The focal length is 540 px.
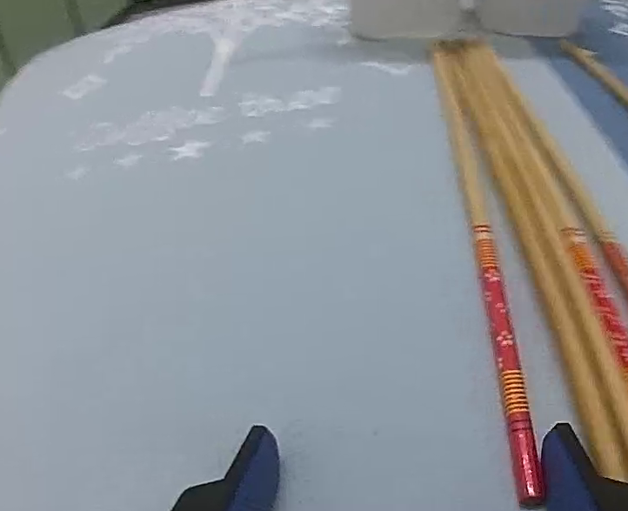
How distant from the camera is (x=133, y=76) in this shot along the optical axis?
0.296m

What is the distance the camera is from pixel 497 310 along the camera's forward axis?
0.142m

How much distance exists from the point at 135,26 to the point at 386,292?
321 millimetres

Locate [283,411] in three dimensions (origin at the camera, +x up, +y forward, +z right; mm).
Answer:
(-40, 133, -9)

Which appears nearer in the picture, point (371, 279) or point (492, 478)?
point (492, 478)

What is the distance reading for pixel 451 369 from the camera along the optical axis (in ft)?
0.440

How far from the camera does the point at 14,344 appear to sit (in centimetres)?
16.4

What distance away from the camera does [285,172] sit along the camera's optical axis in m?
0.204

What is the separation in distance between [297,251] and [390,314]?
0.040 meters

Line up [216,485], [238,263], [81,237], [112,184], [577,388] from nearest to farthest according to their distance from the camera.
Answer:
[216,485] → [577,388] → [238,263] → [81,237] → [112,184]

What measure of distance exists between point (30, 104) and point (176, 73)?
0.108 m

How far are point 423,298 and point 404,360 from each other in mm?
22

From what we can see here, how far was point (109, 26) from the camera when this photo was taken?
6.418 feet

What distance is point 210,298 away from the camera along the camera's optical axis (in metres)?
0.165

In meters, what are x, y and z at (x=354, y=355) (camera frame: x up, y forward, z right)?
(-0.027, 0.142, 0.011)

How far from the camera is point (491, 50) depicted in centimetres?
25.3

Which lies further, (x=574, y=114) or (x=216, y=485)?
(x=574, y=114)

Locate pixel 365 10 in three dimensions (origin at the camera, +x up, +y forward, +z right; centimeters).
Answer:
(13.6, 27.5, 2.4)

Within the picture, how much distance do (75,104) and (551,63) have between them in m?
0.267

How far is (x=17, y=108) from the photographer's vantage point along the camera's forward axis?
0.306m

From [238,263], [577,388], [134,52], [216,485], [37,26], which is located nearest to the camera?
[216,485]

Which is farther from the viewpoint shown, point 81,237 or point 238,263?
point 81,237

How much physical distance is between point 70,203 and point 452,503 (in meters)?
0.190
